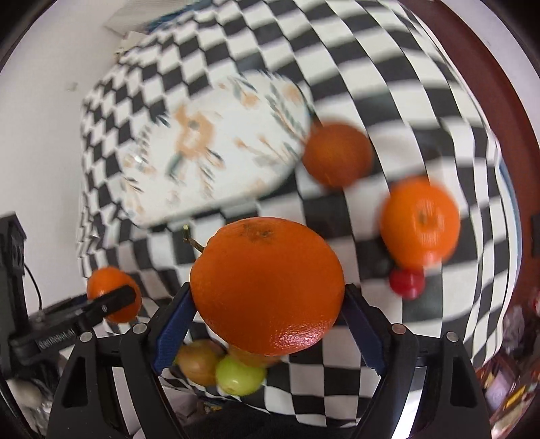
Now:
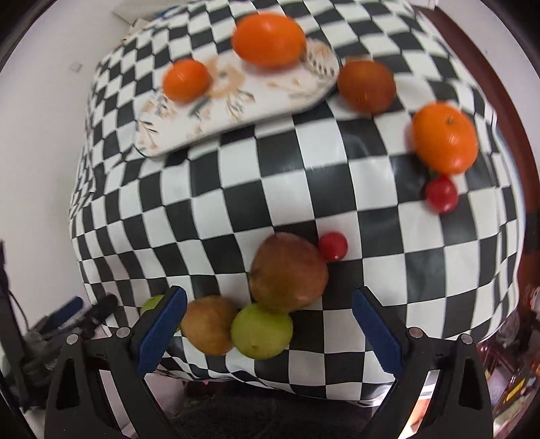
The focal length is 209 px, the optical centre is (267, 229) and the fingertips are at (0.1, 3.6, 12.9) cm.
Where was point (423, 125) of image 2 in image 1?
[394, 216]
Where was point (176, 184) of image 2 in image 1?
[161, 252]
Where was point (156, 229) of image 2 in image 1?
[152, 286]
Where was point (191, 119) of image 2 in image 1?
[169, 181]
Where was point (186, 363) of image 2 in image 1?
[188, 385]
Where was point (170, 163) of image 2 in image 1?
[155, 230]
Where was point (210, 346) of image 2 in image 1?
[201, 382]
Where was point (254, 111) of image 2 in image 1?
[223, 181]
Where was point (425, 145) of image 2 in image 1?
[392, 239]
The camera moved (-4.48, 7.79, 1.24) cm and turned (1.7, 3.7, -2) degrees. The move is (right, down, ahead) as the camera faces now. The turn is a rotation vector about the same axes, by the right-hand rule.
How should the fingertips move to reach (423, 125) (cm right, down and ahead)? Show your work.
Match in image 1: (394, 216)
Lens distortion: too large to triangulate
Estimated depth ~ 11.2 cm
Right of the camera ~ 12.0 cm
Down from the camera ~ -8.0 cm
From the fingertips = (right, down, depth) - fingertips = (12.0, -8.0, 11.2) - (0.1, 3.6, 12.9) = (11.9, -11.6, -1.7) cm
Would closing now pinch that exact spot? no
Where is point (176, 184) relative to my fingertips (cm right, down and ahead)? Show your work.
Match in image 1: (161, 252)
Lens distortion: too large to triangulate
Estimated depth ~ 20.4 cm
Right of the camera ~ -9.8 cm
Down from the camera ~ -4.8 cm
From the fingertips = (right, down, depth) - fingertips = (-9.8, -4.8, 20.4) - (0.1, 3.6, 12.9) = (-9.9, -8.4, 7.5) cm
Would closing now pinch that exact spot? no
